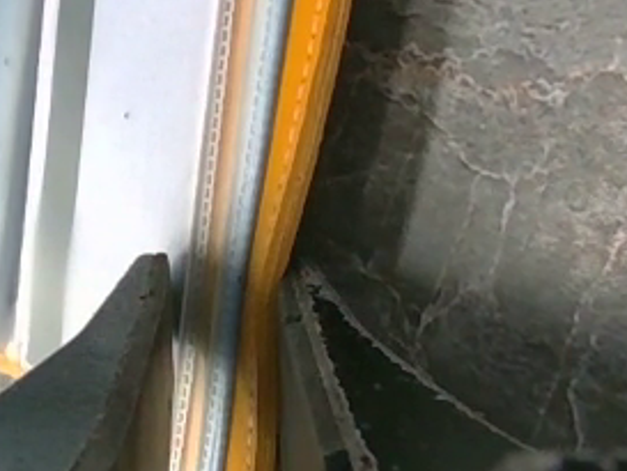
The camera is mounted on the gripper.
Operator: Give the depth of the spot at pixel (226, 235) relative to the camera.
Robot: 14.3 centimeters.
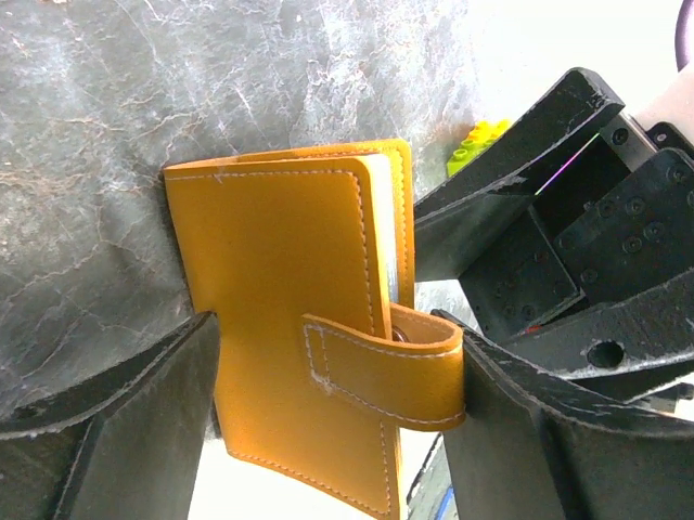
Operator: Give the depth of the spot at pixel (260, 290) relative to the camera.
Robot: 13.8 centimeters.
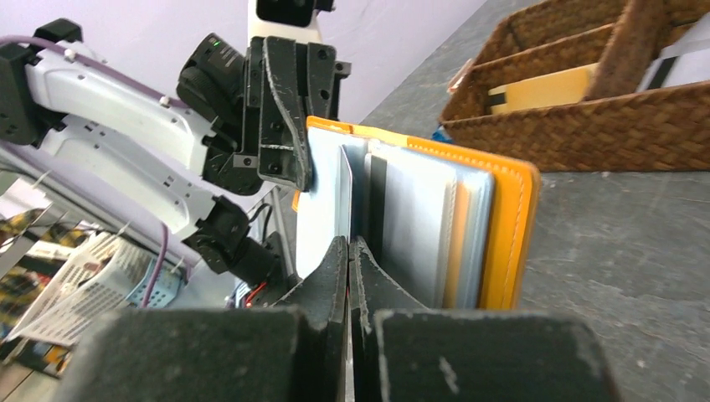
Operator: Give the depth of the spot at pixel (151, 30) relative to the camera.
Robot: 67.0 centimeters.
